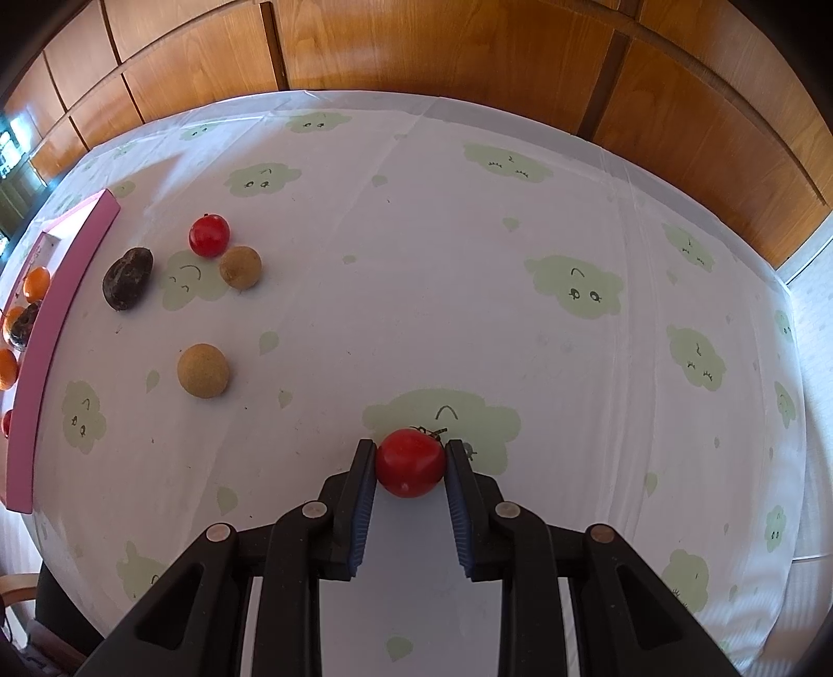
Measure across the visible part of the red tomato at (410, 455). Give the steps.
True size ≈ 2.7 cm
Edges: (410, 498), (411, 426)
Size in pixels = √((411 - 410)² + (498 - 426)²) = 72 px
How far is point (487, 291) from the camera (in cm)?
16.1
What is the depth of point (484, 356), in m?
0.147
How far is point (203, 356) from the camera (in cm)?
12.3
